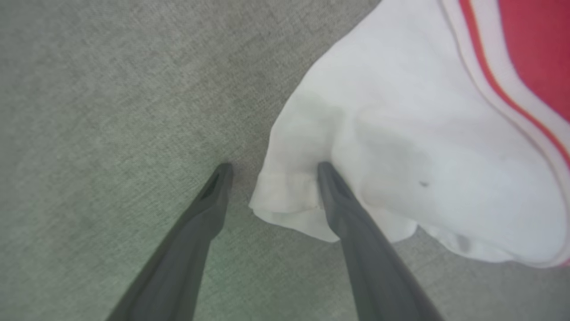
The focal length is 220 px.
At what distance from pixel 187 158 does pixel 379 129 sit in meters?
0.08

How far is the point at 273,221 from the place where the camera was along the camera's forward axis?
0.10 metres

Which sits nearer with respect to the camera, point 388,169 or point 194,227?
point 194,227

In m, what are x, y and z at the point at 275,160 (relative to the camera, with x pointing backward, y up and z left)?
(-0.094, -0.003, 0.003)

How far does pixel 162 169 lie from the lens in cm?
9.2

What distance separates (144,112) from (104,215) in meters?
0.05

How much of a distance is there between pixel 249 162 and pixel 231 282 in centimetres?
6.0

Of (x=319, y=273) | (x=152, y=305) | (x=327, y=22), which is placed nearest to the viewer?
(x=152, y=305)

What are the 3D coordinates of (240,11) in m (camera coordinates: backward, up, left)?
(-0.082, 0.055, 0.016)

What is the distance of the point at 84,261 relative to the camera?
100 mm

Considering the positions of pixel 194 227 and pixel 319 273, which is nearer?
pixel 194 227

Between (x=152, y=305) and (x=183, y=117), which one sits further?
(x=183, y=117)

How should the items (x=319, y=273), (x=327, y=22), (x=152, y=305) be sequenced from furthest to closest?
(x=319, y=273), (x=327, y=22), (x=152, y=305)

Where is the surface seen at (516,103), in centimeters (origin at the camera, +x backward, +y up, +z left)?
(-9.0, 2.2, -10.2)

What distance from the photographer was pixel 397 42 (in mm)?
84

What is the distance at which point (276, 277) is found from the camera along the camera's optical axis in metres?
0.10

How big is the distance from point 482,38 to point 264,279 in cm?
14.3

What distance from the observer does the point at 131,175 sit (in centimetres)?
9.2

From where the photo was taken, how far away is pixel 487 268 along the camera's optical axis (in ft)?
0.38

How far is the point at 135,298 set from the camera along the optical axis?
5.1 cm

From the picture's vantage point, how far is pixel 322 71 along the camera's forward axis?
0.09 metres

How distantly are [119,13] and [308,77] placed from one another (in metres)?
0.08
